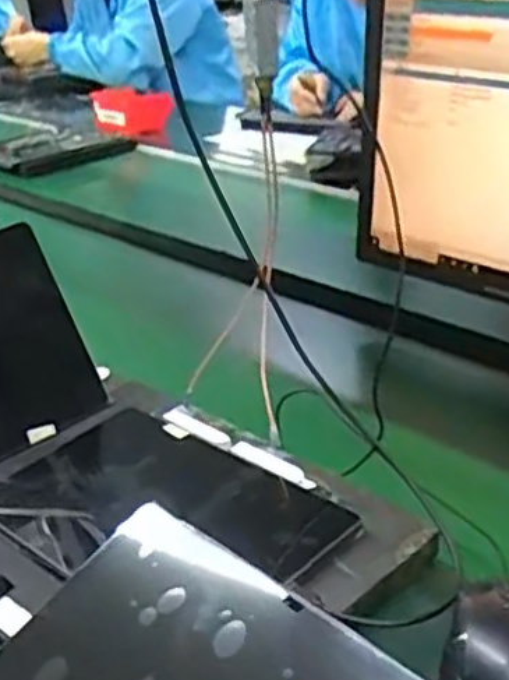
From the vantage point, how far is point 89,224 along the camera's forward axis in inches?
50.78

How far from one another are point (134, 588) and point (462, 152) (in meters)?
0.602

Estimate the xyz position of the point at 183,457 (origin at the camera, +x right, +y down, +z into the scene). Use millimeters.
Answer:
(-56, 94, 658)

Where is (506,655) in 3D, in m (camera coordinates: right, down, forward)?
(0.141, 0.175, 0.446)

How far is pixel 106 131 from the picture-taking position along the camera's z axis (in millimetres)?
1716

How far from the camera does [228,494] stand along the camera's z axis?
24.26 inches

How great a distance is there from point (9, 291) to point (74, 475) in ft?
0.544

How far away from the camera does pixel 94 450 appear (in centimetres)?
67.7

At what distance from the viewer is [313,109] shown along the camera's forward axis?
1.716 metres

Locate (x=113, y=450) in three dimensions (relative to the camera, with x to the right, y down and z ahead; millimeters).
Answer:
(-113, 90, 670)

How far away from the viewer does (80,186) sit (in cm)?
145.3

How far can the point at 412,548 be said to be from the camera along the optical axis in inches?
21.91

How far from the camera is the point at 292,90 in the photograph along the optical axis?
5.599 ft

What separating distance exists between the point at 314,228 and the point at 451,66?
657mm

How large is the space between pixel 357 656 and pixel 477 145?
0.639 meters

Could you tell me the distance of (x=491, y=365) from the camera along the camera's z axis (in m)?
0.925
